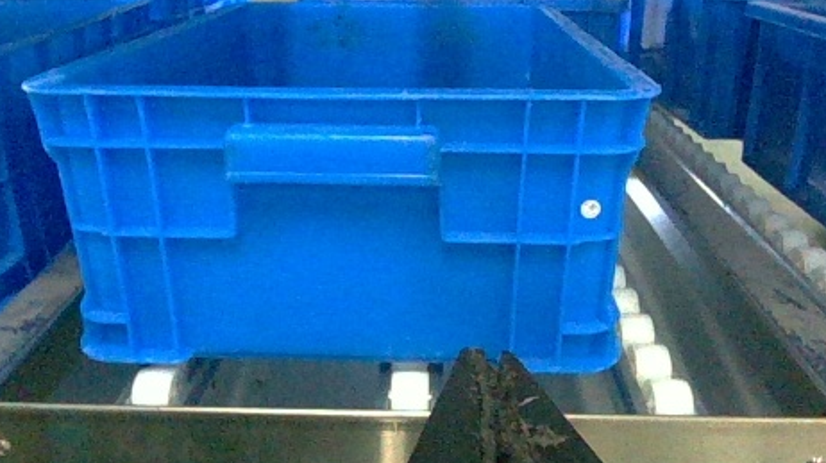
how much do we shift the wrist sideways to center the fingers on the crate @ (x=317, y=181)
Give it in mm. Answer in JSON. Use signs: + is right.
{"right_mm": -60}

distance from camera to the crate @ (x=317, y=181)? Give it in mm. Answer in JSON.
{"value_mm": 347}

